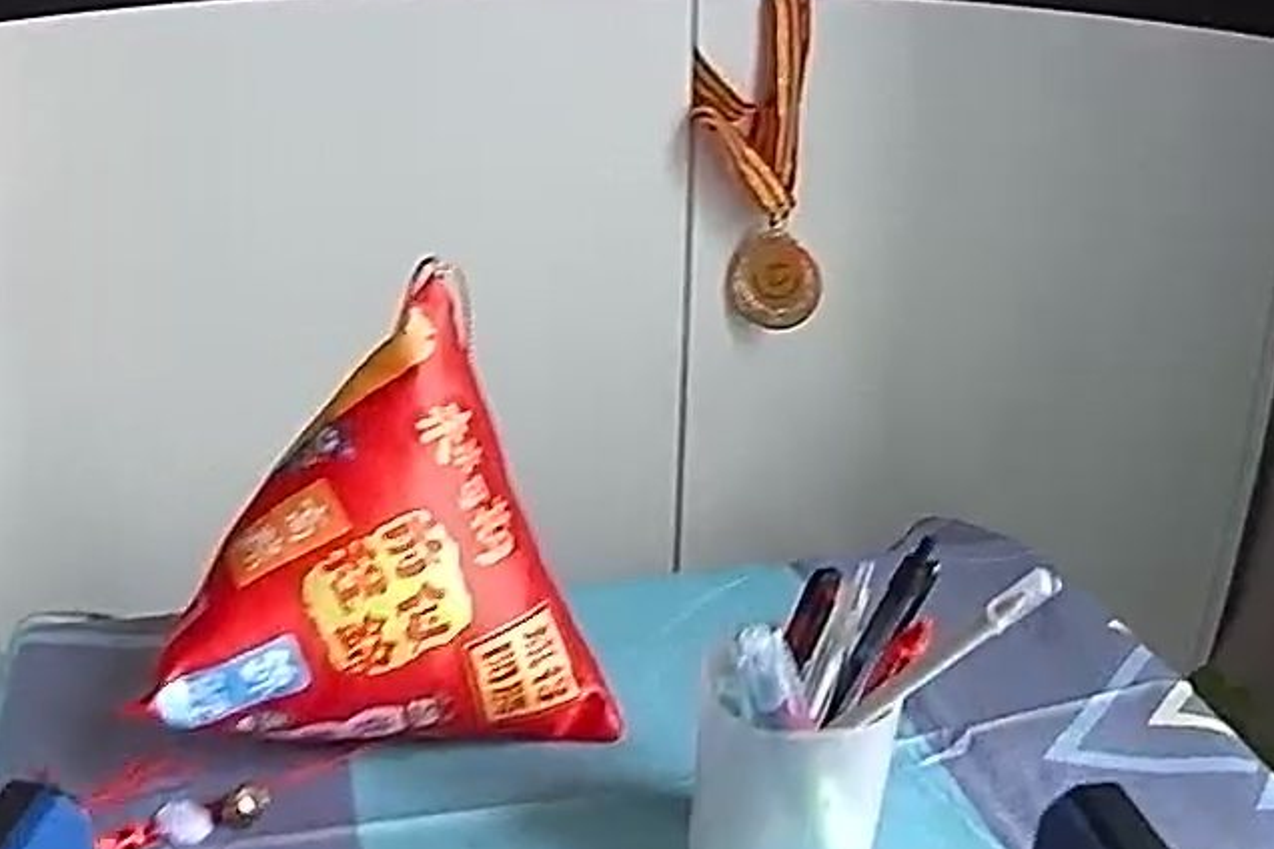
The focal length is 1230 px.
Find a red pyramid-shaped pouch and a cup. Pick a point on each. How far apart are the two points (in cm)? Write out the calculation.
Red pyramid-shaped pouch: pixel (377, 599), depth ≈ 48.2 cm
Cup: pixel (790, 807), depth ≈ 40.7 cm
Gap across the image ≈ 16.5 cm
Depth gap = 48.2 − 40.7 = 7.5 cm
Distance = √(gap across the image² + depth gap²) = √(16.5² + 7.5²) = 18.1 cm
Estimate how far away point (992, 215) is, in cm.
85.0
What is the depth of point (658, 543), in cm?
90.9
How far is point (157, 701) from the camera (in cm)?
45.0
